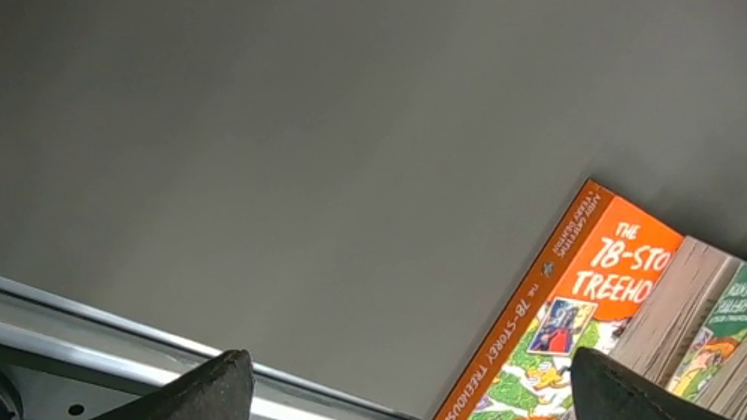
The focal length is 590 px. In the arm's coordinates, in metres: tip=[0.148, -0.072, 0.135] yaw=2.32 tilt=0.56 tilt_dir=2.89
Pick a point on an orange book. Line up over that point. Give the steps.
Orange book: pixel (599, 265)
Where the gripper would land: (268, 185)
Error right in the picture ≈ 0.175 m
Error up in the picture ≈ -0.076 m
Picture right, in the arm's axes = (cos(yaw), sin(yaw)) = (cos(2.32), sin(2.32)) = (-0.681, 0.732)
Picture up, in the arm's axes = (-sin(yaw), cos(yaw)) = (-0.732, -0.681)
Move = error right × picture right + error up × picture up = 0.175 × (-0.681, 0.732) + (-0.076) × (-0.732, -0.681) = (-0.064, 0.180) m
New position = tip + move = (0.148, -0.072) + (-0.064, 0.180) = (0.084, 0.108) m
Length of the move = √((-0.064)² + 0.180²) = 0.191 m
Lined up already (within 0.02 m)? 0.191 ≥ 0.02, so no
